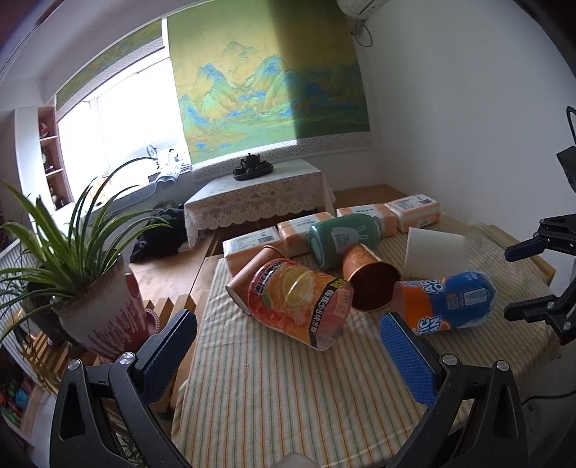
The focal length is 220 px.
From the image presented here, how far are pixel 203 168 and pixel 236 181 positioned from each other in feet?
1.779

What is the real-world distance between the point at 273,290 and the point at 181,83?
6.078 feet

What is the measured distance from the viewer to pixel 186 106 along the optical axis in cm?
134.4

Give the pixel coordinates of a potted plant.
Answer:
(97,306)

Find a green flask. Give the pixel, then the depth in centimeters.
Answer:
(342,239), 32.9 centimeters

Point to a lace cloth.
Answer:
(259, 198)

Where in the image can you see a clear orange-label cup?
[299,302]

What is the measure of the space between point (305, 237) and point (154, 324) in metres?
0.322

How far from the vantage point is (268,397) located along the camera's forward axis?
0.617 feet

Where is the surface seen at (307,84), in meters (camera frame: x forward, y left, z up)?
(1.370, -0.142, 1.226)

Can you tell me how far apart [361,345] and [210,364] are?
7.22 inches

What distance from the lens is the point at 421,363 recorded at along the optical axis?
0.209 feet

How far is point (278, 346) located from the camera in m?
0.248

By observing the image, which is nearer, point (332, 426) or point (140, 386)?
point (140, 386)

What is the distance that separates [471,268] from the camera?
279 millimetres

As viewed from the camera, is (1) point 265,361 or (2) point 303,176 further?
(2) point 303,176

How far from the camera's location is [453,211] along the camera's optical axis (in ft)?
3.341

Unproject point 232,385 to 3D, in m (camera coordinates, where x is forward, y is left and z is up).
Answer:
(0.205, 0.063, -0.155)

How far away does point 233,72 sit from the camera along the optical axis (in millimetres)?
1266

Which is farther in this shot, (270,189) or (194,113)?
(194,113)

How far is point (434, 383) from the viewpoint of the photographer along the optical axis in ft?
0.174
